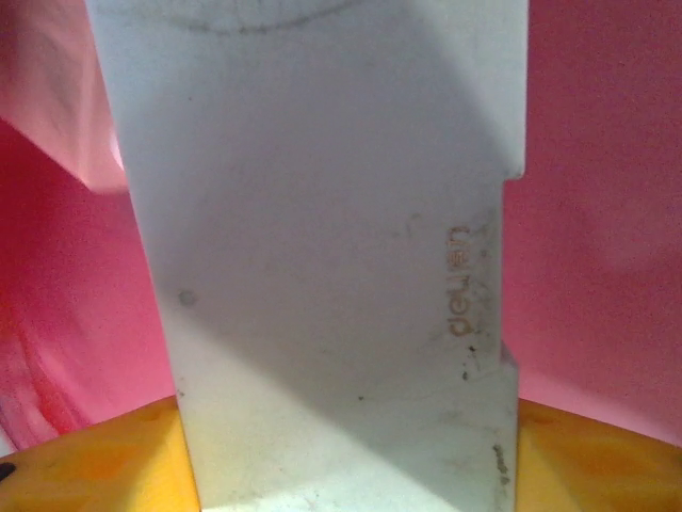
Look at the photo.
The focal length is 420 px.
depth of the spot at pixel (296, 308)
2.8in or so.
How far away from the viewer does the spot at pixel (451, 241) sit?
I'd say 2.6in.
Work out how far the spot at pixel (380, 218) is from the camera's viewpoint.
Roughly 2.6in from the viewpoint.
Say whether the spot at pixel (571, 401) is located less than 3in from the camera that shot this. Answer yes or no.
No.
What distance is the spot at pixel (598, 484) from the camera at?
I'd estimate 2.4in.
